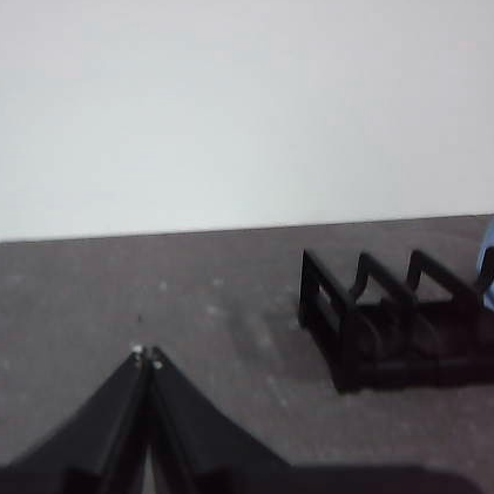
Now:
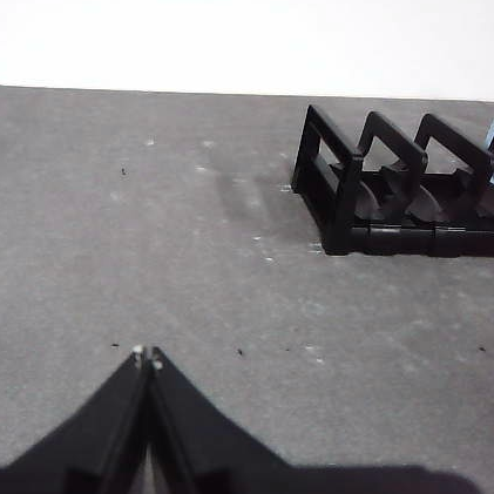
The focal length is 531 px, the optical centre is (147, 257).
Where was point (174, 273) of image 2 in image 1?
hidden
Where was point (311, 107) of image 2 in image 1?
[305, 252]
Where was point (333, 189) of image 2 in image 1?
[335, 330]
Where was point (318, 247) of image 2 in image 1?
[330, 385]
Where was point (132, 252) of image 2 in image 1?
hidden
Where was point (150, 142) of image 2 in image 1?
[163, 286]
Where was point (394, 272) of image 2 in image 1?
[406, 408]
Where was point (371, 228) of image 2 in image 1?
[376, 365]
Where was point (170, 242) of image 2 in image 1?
hidden
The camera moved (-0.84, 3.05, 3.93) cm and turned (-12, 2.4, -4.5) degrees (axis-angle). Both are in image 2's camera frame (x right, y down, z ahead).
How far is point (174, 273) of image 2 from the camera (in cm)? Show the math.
In image 1: hidden, so can't triangulate
Estimated depth ≈ 38.0 cm
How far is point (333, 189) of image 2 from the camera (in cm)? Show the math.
In image 1: (335, 330)
Lens distortion: small
Without the rotation = (335, 330) rotated by (12, -2.4, 4.5) degrees = (307, 231)
Disparity in y = 231 - 189 = 42 px
Pixels from centre = 231 - 257 = -26 px
Depth = (focal length · move down - pixels from centre · move ahead) / disparity = (531 · 3.05 - (-26) · 3.93) / 42 = (1619.55 - (-102.18)) / 42 = 1721.73 / 42 = 41.0 cm
